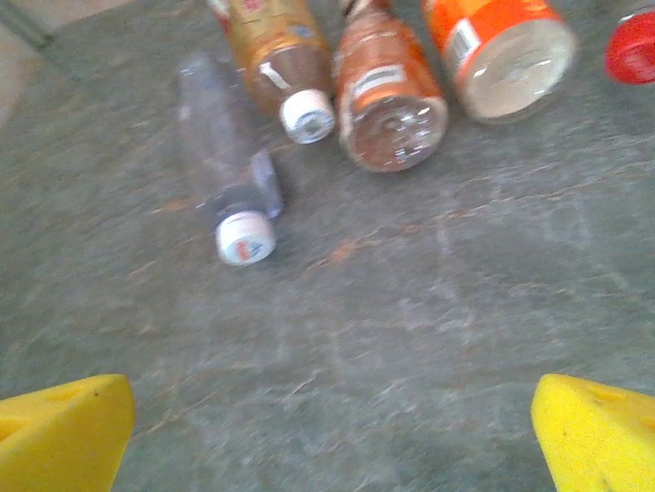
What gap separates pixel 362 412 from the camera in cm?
20.6

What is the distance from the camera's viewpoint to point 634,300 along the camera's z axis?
17.8 centimetres

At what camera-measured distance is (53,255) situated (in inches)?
14.62

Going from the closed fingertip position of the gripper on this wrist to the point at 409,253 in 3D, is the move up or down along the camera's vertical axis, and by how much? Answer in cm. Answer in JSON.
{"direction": "up", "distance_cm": 2.9}

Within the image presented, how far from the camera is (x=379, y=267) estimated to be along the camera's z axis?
0.235 metres

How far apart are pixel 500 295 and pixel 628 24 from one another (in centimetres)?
14.2

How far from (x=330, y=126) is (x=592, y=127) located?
151mm

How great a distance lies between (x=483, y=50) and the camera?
19.7 cm

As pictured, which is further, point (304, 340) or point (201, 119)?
point (201, 119)

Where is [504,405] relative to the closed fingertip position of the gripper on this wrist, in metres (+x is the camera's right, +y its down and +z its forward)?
(0.079, 0.040, 0.089)

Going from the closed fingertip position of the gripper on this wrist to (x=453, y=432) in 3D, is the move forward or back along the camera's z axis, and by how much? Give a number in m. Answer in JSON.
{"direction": "forward", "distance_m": 0.093}

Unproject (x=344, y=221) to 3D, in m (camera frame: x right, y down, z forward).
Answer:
(0.008, -0.013, 0.257)

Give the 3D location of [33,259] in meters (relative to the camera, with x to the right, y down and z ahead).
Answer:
(-0.289, 0.017, 0.383)

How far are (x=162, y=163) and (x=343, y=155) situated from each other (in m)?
0.181

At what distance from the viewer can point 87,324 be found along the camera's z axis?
31.7cm

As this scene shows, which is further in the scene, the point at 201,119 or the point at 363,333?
the point at 201,119

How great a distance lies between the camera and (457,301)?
8.24 inches

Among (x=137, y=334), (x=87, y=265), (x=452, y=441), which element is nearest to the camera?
(x=452, y=441)

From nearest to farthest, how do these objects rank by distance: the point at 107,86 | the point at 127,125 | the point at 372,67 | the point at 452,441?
the point at 452,441, the point at 372,67, the point at 127,125, the point at 107,86

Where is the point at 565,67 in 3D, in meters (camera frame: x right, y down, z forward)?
(0.124, -0.093, 0.210)

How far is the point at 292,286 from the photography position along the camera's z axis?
0.832 feet

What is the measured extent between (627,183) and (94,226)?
40.2cm

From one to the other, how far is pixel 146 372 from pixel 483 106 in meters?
0.274

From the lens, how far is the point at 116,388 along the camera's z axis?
88 mm

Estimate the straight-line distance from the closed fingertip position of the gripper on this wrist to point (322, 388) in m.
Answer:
0.134

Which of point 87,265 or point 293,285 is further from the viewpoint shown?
point 87,265

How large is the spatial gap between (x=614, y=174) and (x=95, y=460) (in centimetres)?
24.2
